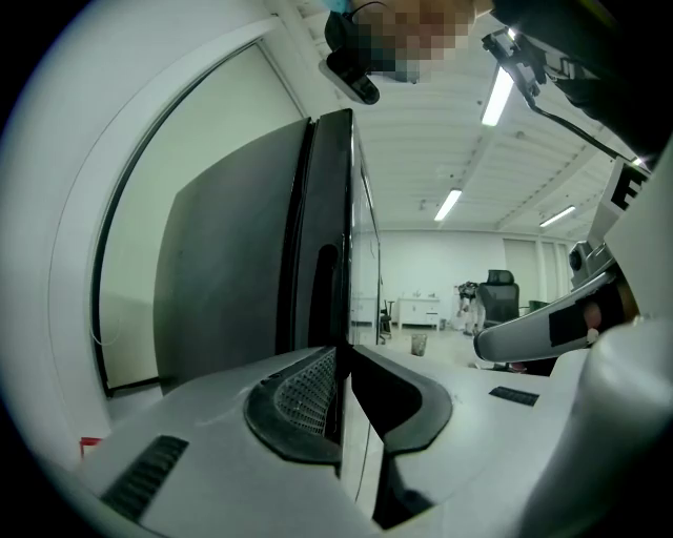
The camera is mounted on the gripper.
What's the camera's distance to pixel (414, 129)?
5.3 ft
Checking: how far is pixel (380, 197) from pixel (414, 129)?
6.1 ft
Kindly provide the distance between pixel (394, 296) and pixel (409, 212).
7.7 ft
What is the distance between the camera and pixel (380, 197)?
11.4 ft
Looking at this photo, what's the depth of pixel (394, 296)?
12.8 ft
